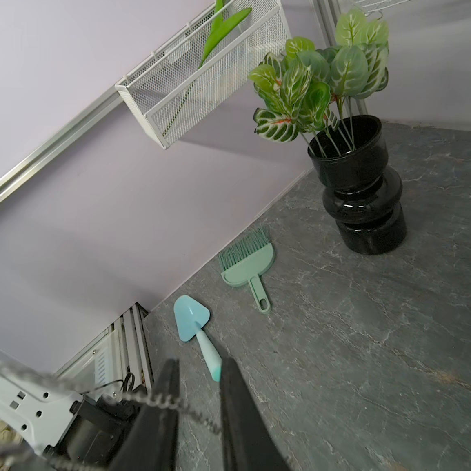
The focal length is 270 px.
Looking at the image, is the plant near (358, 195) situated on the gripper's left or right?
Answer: Right
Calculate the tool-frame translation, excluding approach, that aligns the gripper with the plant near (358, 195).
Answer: Right: 21.8 cm; down: 5.1 cm
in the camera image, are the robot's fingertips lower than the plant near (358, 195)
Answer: Yes
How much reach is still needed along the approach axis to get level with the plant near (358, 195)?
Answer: Approx. 29.0 cm
